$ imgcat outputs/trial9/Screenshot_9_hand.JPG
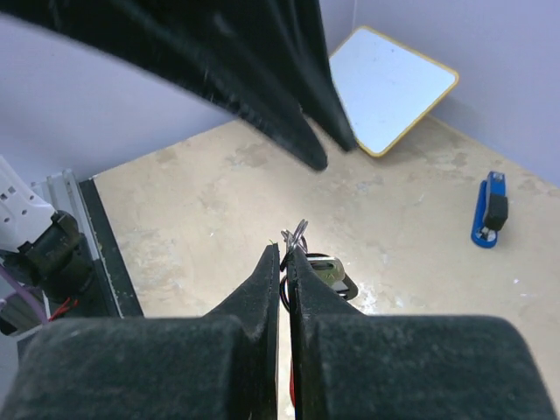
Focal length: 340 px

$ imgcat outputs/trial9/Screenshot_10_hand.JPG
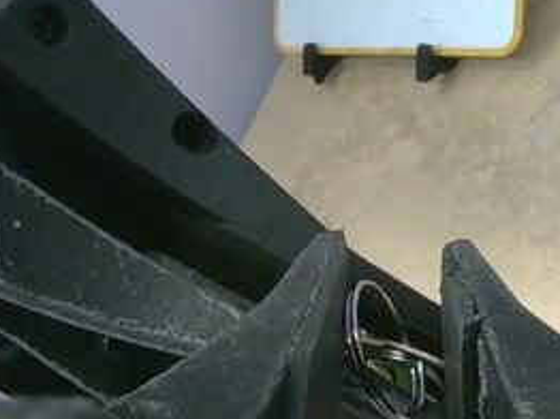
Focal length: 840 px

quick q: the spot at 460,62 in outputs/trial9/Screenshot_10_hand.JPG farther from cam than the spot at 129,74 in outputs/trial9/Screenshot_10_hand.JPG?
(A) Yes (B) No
(A)
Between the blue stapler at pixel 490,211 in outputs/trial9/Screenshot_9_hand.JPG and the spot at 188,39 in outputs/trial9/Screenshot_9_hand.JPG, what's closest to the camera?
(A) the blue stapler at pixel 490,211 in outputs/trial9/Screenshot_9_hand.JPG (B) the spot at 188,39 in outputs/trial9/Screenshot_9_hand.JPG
(B)
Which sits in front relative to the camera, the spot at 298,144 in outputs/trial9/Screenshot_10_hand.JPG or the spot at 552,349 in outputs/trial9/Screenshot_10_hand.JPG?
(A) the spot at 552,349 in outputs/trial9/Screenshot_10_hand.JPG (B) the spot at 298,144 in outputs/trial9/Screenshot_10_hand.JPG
(A)
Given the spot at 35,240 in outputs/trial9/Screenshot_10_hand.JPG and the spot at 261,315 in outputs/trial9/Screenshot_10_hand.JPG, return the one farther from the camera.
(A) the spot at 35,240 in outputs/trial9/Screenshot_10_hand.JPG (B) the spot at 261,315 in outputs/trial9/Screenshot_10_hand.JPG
(A)
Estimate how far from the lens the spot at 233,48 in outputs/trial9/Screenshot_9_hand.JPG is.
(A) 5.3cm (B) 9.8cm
(B)
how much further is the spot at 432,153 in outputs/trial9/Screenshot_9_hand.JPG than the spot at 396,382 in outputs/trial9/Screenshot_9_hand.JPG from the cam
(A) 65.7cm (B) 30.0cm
(A)
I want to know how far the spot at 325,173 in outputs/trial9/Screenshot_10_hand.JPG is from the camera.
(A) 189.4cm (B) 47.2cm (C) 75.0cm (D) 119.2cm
(C)
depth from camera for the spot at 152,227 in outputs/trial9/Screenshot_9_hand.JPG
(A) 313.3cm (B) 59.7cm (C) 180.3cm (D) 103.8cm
(B)
